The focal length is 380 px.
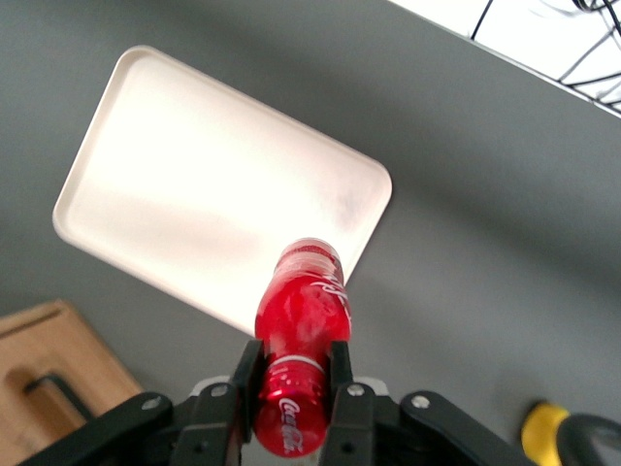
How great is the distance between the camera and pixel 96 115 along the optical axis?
0.478 meters

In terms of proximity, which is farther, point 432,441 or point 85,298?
point 85,298

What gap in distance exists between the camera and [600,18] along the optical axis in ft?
1.497

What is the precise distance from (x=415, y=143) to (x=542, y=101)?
0.549ft

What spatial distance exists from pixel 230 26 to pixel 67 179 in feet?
0.950

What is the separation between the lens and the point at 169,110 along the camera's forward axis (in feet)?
1.565

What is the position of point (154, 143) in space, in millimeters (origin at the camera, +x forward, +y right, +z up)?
(481, -207, 117)

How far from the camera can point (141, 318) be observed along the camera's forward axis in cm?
50.2

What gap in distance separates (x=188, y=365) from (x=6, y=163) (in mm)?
360

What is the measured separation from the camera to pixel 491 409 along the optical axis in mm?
501

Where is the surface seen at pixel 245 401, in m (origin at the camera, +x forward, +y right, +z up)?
(0.123, -0.023, -0.055)

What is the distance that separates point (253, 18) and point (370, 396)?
487 mm

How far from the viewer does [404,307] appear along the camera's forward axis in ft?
1.615

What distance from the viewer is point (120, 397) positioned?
0.466 m

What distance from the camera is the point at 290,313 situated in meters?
0.160

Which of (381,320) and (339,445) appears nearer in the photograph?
(339,445)

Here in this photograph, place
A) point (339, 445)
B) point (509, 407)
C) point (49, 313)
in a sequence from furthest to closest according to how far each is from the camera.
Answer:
point (509, 407)
point (49, 313)
point (339, 445)

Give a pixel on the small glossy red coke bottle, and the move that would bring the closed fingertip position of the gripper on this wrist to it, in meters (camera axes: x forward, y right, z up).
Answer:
[299,340], offset (-0.008, 0.004, 0.011)
